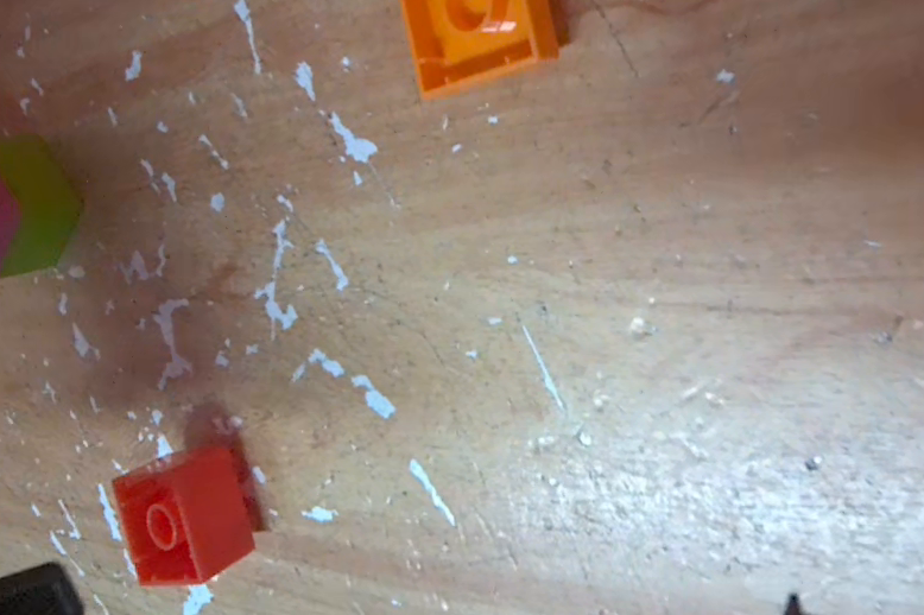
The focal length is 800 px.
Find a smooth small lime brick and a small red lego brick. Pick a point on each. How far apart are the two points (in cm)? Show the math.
Smooth small lime brick: at (33, 178), depth ≈ 26.6 cm
Small red lego brick: at (184, 500), depth ≈ 23.0 cm
Gap across the image ≈ 11.1 cm
Depth gap = 26.6 − 23.0 = 3.6 cm
Total distance = √(gap across the image² + depth gap²) = √(11.1² + 3.6²) = 11.7 cm
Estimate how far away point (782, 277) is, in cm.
15.9
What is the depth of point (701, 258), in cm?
16.7
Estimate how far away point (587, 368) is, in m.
0.184
